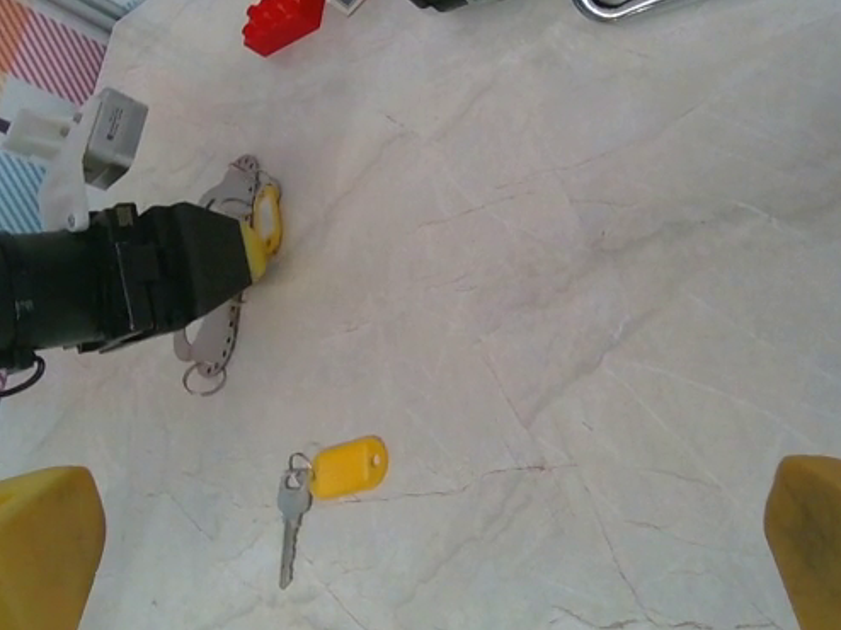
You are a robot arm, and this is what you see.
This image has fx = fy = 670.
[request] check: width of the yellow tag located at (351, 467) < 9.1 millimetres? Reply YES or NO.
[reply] NO
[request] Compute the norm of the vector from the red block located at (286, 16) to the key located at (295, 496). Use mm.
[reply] That's roughly 303 millimetres.
